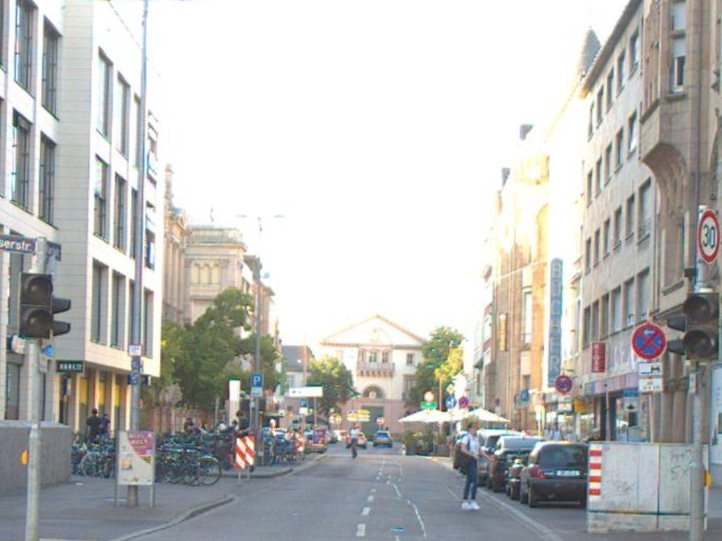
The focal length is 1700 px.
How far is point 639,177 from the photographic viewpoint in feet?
206

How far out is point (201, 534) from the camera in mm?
25334

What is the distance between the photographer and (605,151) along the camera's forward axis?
72.6 m

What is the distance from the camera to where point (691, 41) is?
49.2 meters

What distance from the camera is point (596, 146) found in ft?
250

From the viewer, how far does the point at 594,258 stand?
249 ft

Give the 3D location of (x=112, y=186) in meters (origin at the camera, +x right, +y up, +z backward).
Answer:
(-11.26, 3.65, -76.90)

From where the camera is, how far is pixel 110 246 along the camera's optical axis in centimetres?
7671

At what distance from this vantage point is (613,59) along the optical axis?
234 ft

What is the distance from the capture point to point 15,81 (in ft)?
205
